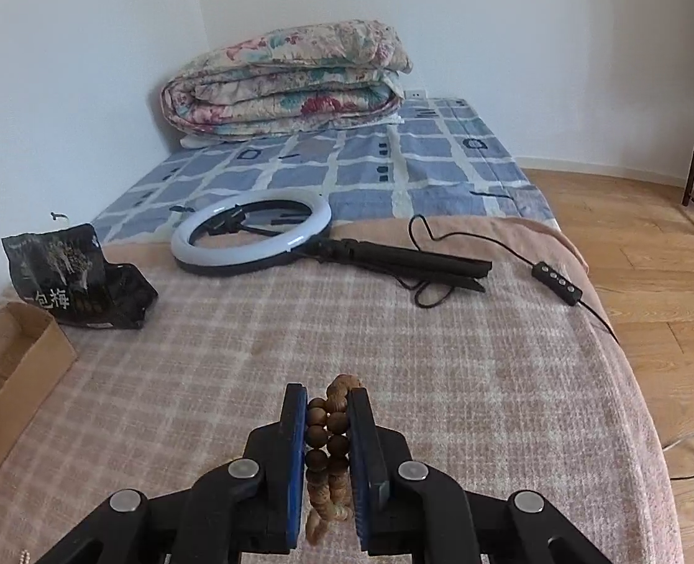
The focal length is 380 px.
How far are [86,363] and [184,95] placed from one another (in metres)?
0.93

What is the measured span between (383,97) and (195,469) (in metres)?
1.03

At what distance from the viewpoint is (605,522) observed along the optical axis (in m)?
0.19

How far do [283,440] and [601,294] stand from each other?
104.8cm

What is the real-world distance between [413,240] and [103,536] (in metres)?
0.48

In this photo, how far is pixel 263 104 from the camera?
102.9cm

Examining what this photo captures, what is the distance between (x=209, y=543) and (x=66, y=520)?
32.2 centimetres

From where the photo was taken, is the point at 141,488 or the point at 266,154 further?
the point at 266,154

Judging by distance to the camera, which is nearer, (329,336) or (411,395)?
(411,395)

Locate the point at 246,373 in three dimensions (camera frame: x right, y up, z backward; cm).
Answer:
(-9.7, -8.9, -35.4)

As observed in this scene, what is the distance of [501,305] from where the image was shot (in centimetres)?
39.4

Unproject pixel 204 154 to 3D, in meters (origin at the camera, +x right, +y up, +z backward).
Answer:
(-0.417, 0.380, -1.032)

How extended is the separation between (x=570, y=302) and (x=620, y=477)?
0.704ft

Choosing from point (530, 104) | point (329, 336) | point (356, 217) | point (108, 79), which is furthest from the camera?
point (530, 104)

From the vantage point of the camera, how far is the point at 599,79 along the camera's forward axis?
1204mm

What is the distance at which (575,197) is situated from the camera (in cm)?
130.1

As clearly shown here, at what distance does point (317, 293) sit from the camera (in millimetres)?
441

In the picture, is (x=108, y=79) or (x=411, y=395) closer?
(x=411, y=395)

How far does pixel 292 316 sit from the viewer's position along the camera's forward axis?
41.4 cm

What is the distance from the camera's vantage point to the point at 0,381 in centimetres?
34.4

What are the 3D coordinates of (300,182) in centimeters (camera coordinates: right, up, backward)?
(-9.5, 20.5, -76.9)

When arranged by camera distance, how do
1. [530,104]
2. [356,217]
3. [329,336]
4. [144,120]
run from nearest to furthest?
[329,336], [356,217], [144,120], [530,104]

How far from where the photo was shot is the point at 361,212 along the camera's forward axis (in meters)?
0.62
